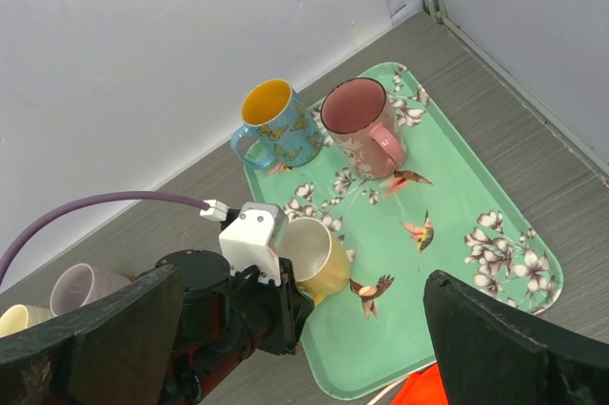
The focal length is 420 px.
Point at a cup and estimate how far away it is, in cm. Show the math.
Location: (310, 246)
Opposite edges: (291, 221), (336, 291)
Size in pixels = sqrt((336 - 291)**2 + (291 - 221)**2) = 83 px
Real size ~ 10.8 cm
Depth = focal length * real size / size in pixels = 420 * 10.8 / 83 = 54.7 cm
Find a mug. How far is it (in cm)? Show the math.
Location: (358, 118)
Opposite edges: (342, 83), (388, 175)
Size in pixels = sqrt((388 - 342)**2 + (175 - 83)**2) = 103 px
Real size ~ 13.7 cm
Depth = focal length * real size / size in pixels = 420 * 13.7 / 103 = 55.9 cm
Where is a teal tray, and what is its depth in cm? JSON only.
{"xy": [366, 348], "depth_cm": 50.8}
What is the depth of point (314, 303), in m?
0.534
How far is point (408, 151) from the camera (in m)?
0.593
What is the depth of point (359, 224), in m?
0.579
